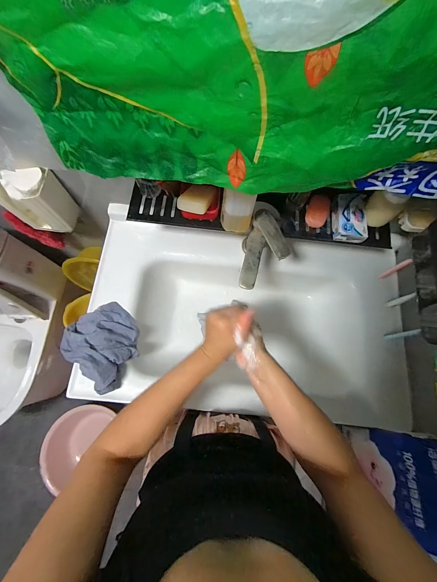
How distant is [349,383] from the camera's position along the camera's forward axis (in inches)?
25.67

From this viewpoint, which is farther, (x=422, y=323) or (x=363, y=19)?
(x=422, y=323)

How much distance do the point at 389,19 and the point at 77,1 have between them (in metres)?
0.230

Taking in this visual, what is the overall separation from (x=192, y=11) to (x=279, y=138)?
13.5 centimetres

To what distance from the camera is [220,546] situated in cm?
23.8

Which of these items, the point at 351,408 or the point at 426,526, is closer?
the point at 426,526

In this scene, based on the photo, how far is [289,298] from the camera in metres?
0.800

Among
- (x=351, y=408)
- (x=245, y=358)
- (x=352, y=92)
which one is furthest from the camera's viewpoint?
(x=351, y=408)

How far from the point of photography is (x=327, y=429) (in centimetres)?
36.3

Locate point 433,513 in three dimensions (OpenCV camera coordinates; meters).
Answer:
(0.377, 0.391, 0.442)

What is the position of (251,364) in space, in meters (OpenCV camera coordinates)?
(0.053, 0.119, 0.412)

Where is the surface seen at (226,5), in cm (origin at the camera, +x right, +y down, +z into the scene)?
(0.6, -20.6, 18.3)

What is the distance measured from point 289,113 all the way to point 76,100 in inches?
9.04

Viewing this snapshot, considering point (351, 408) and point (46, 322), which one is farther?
point (46, 322)

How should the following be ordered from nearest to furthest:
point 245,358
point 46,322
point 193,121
point 193,121 → point 245,358 → point 46,322

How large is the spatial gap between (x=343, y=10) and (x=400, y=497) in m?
0.723

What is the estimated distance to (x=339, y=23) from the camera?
0.180 metres

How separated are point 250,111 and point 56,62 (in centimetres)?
18.8

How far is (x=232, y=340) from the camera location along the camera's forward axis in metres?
0.402

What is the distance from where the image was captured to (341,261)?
0.683m

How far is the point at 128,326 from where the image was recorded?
2.106ft

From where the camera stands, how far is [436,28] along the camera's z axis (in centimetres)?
18.3

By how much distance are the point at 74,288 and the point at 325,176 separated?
3.511 ft
